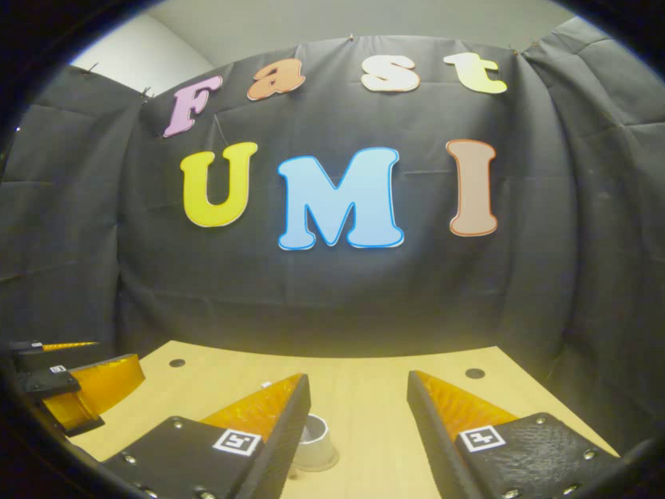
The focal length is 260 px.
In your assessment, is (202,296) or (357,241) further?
(202,296)

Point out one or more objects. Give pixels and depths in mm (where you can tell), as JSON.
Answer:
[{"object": "desktop", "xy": [366, 385], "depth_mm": 544}, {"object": "flat tan disc", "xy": [324, 466]}]

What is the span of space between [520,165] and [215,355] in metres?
1.166

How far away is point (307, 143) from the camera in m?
0.736

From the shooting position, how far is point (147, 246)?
2.695ft

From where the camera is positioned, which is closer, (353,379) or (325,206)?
(353,379)

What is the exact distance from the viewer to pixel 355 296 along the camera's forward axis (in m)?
0.713

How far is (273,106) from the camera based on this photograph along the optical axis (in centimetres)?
75.9

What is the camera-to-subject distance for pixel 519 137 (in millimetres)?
574

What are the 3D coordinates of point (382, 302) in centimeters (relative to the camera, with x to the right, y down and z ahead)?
(14.1, 17.0, 69.9)

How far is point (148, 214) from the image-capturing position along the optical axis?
82.1 centimetres

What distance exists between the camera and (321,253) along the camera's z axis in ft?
2.398

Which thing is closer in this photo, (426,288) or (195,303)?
(426,288)

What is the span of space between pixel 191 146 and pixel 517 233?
1.171 metres

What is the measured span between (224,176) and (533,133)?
1044 mm

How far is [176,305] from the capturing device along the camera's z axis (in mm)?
814

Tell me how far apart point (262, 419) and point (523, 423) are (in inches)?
4.33

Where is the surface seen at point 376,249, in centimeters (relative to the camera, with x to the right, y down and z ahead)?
(11.9, 0.1, 69.1)
